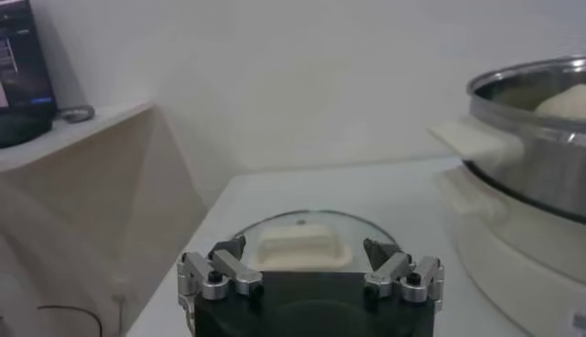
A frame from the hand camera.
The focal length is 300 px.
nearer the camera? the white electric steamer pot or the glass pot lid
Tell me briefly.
The white electric steamer pot.
